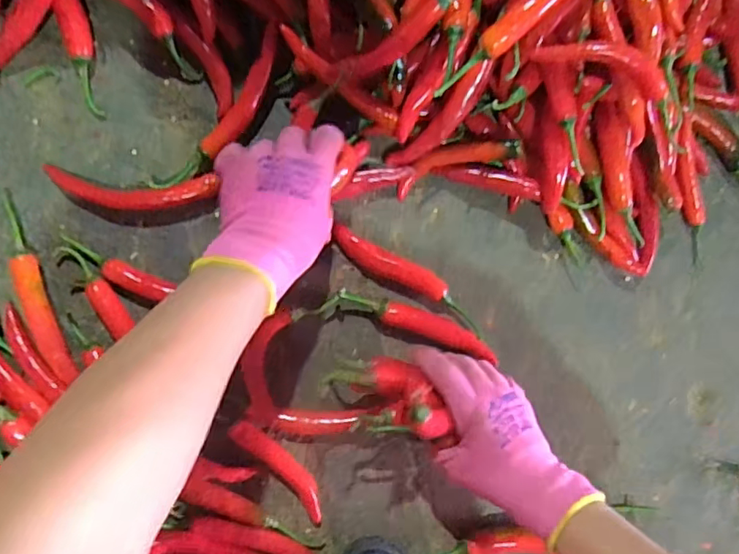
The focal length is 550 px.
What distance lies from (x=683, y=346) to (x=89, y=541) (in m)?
0.533

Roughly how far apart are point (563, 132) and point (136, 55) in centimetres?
38.5

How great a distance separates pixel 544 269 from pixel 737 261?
211 mm

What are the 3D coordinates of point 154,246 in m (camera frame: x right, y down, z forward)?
(-0.193, -0.027, 0.509)

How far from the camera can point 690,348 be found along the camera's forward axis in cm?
53.9

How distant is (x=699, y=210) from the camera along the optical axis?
52.2 centimetres

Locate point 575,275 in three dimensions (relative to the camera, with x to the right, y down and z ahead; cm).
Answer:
(20.4, -0.1, 53.0)

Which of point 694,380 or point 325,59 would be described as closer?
point 325,59

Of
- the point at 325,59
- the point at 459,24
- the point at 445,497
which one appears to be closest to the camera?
the point at 459,24

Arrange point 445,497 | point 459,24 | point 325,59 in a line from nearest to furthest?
1. point 459,24
2. point 325,59
3. point 445,497

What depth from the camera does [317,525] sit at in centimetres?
50.3

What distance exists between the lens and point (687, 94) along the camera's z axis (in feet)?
1.670

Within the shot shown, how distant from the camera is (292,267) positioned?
0.407 metres

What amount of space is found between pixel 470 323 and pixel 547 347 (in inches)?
3.36

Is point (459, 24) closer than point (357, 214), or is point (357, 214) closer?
point (459, 24)

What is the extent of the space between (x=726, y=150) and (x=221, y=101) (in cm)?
49.6

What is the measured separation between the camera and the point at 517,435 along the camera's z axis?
0.414 meters

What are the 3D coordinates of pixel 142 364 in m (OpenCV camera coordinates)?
(-0.114, 0.044, 0.285)

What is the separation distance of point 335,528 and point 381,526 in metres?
0.043

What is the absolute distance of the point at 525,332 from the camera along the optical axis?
1.735 ft

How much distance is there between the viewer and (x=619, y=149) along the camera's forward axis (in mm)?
488

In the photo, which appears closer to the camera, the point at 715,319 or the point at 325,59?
the point at 325,59

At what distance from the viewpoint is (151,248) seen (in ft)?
1.669
